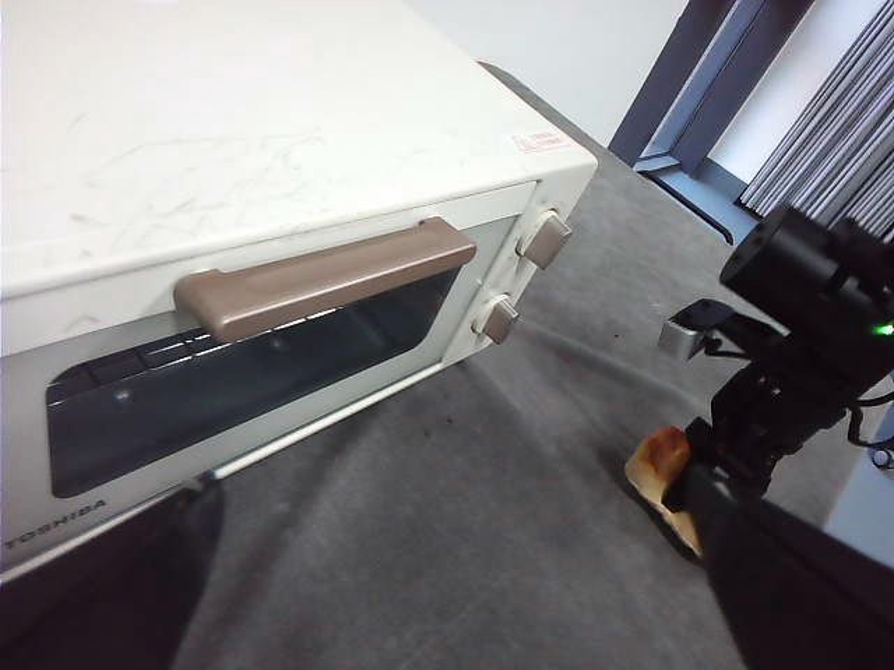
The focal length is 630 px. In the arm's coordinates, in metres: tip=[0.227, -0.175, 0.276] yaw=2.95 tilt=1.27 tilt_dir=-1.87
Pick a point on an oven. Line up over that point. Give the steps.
Oven: at (253, 155)
Where the gripper would land: below the picture
Error right in the picture: about -0.078 m
Error up in the picture: about 0.172 m
Picture right, in the arm's axes = (cos(yaw), sin(yaw)) = (cos(2.95), sin(2.95)) = (-0.982, 0.190)
Picture up, in the arm's axes = (-sin(yaw), cos(yaw)) = (-0.190, -0.982)
Move = error right * picture right + error up * picture up = -0.078 * (-0.982, 0.190) + 0.172 * (-0.190, -0.982) = (0.044, -0.184) m
New position = tip + move = (0.227, -0.175) + (0.044, -0.184) = (0.271, -0.359) m
Distance to move = sqrt(0.044^2 + (-0.184)^2) = 0.189 m
Lined up already (within 0.02 m)? 0.189 >= 0.02, so no
